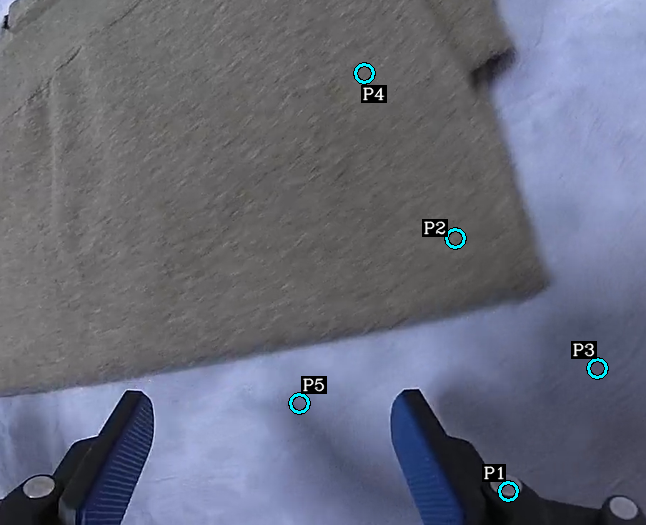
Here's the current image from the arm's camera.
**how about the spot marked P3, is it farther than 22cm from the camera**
no

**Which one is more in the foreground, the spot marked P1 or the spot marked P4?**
Weighing the spot marked P1 against the spot marked P4 for camera distance, the nearer is the spot marked P1.

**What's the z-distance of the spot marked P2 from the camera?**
In camera coordinates, the spot marked P2 has a depth of 15.2cm.

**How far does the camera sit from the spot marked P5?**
The spot marked P5 is at a depth of 16.9cm.

